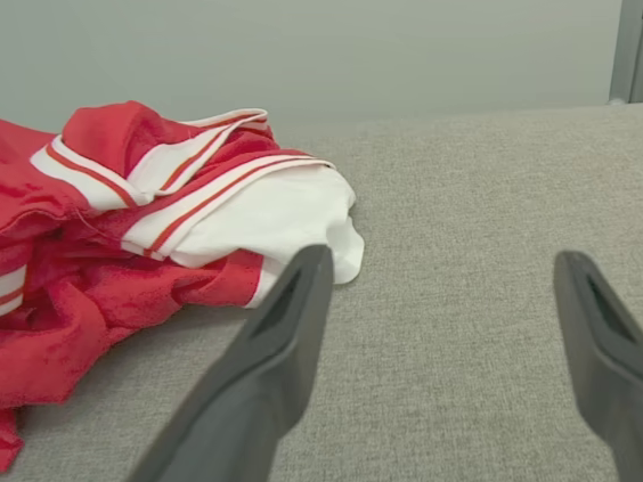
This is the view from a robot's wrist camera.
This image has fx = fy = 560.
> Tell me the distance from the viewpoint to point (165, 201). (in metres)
0.269 metres
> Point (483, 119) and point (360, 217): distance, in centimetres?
16.5 centimetres
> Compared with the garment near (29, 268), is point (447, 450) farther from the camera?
no
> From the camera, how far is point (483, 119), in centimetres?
41.6 centimetres
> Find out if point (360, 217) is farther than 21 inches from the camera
no
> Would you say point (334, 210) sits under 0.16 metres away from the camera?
no
